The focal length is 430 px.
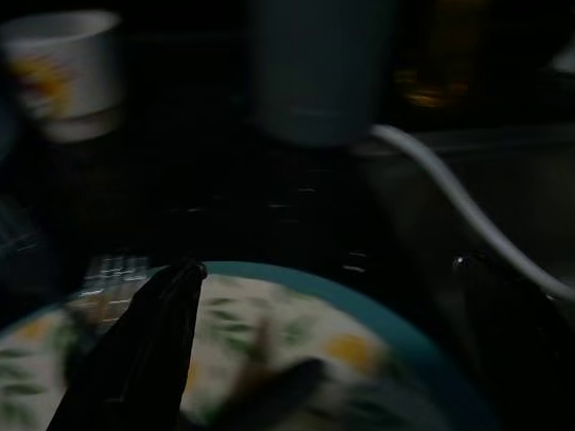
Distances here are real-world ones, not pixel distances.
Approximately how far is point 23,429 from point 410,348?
0.470 ft

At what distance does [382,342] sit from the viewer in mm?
175

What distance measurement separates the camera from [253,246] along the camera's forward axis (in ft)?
0.788

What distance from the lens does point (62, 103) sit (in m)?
0.336

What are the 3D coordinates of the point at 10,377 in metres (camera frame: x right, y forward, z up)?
(-0.104, 0.165, -0.061)

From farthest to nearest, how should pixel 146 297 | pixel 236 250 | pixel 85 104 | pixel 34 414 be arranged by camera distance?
pixel 85 104
pixel 236 250
pixel 34 414
pixel 146 297

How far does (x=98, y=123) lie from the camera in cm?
35.4

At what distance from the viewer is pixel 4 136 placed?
29.6cm

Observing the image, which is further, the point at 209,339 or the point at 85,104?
the point at 85,104

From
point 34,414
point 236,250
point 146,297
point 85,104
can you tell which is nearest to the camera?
point 146,297

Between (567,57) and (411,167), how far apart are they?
0.268m

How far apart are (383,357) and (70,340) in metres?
0.126

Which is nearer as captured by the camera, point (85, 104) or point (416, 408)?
point (416, 408)

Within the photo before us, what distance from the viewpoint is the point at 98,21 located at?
13.32 inches

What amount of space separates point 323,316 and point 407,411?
1.94 inches

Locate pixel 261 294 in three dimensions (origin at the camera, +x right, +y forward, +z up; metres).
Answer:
(-0.011, 0.193, -0.035)

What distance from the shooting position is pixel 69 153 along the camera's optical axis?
33.0 cm

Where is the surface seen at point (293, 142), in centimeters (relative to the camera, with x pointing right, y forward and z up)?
(0.5, 36.3, 6.1)

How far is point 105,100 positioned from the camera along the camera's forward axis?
353mm

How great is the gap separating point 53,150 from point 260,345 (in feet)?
0.824

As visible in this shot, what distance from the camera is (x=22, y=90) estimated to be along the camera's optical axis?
326mm

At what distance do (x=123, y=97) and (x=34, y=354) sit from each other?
0.260 meters

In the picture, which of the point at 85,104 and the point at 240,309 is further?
the point at 85,104
